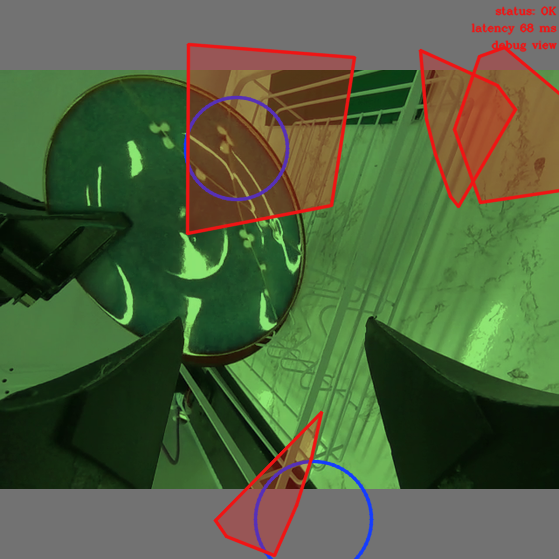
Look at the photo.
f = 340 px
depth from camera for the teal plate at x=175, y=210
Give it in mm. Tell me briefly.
265mm.
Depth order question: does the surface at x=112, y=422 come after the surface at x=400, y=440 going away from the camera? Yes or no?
No
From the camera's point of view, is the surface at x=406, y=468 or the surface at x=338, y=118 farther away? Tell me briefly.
The surface at x=338, y=118, I'd say.
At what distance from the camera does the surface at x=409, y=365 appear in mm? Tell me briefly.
The camera is 100mm from the surface at x=409, y=365.
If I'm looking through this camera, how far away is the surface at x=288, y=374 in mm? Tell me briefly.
Close to 462mm.
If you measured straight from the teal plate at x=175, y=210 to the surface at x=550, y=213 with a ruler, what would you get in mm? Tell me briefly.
It's about 284mm.
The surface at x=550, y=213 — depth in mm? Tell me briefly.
Roughly 253mm from the viewpoint.
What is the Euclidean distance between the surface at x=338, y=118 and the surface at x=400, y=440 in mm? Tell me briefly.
I'd say 437mm.
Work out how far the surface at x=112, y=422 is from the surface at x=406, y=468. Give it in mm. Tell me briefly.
Estimated: 85mm.
